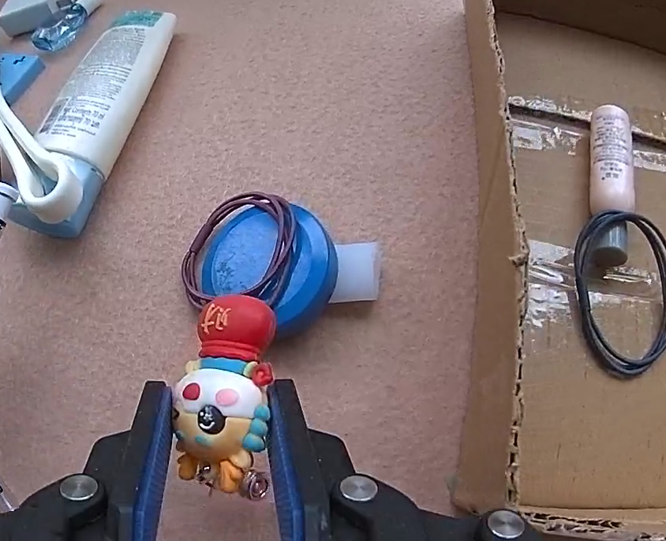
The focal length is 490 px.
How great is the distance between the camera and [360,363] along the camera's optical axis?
0.559 ft

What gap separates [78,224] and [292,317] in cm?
10.3

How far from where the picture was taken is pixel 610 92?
0.212m

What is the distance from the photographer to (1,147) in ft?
0.551

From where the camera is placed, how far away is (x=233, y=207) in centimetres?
18.6

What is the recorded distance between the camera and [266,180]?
202 mm

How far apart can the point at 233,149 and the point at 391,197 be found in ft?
0.240

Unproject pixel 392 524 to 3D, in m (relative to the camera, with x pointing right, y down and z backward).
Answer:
(0.012, 0.041, -0.072)

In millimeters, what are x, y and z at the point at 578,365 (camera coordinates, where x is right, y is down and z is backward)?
(92, 33, -160)

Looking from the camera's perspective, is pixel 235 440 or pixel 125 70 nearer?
pixel 235 440

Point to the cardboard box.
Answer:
(492, 212)

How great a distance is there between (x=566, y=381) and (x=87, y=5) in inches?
13.28

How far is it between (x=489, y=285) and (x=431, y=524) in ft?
0.299

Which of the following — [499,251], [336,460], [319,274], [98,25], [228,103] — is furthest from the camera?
[98,25]

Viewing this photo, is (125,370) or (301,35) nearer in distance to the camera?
(125,370)

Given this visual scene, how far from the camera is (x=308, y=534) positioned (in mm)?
70

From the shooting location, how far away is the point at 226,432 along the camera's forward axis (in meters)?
0.104

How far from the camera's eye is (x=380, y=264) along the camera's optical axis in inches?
7.28
